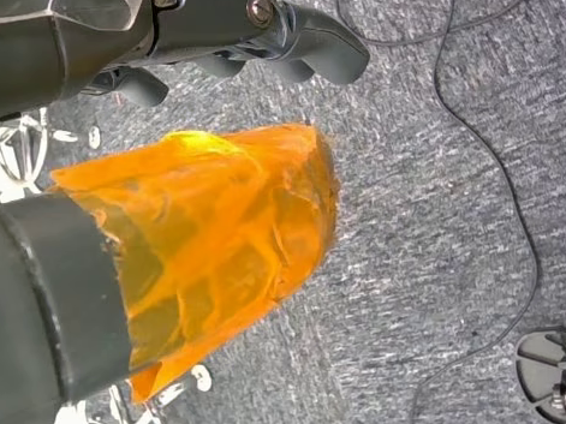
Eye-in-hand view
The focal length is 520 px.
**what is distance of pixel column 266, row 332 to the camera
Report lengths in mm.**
Its depth is about 844 mm.

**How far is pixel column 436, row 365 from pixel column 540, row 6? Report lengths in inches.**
Estimated: 16.9 in.

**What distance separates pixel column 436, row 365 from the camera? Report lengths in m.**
Looks like 0.679 m.

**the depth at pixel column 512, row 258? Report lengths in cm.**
60.6 cm or so.

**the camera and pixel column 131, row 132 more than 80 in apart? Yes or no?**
No.

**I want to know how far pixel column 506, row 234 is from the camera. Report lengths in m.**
0.607 m or so.

